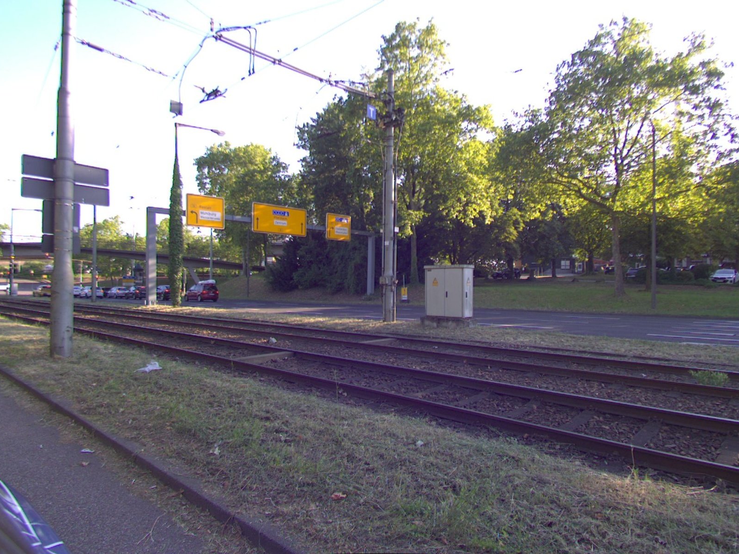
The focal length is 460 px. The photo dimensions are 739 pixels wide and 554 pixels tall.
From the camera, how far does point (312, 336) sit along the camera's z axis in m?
14.0

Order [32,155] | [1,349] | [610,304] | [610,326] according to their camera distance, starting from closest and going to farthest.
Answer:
[32,155] → [1,349] → [610,326] → [610,304]

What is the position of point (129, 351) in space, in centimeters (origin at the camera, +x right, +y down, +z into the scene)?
(-513, 156, 1002)

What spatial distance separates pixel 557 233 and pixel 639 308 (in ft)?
136

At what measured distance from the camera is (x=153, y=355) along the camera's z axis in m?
9.89

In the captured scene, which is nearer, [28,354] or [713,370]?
[713,370]

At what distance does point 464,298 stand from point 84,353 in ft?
29.3

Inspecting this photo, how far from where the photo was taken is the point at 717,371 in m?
7.28

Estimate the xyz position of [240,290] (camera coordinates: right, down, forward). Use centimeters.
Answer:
(-1616, 166, 5860)

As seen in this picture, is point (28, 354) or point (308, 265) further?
point (308, 265)

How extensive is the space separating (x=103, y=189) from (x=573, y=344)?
1028 centimetres

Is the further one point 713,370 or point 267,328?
point 267,328

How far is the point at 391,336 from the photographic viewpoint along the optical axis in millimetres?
13062

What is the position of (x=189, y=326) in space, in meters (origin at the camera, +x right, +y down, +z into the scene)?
(-6.49, 1.72, 16.82)

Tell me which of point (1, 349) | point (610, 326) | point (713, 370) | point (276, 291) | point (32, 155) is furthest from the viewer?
point (276, 291)

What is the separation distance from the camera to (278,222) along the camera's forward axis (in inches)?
1314

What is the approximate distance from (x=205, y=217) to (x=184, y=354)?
21678 millimetres

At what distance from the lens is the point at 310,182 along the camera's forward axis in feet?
161

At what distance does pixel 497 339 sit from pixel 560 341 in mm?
1510

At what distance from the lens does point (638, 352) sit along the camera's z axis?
9.05 meters

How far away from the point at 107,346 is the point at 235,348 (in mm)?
2766

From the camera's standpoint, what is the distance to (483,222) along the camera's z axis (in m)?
43.1

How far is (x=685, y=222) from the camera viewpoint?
3093 cm
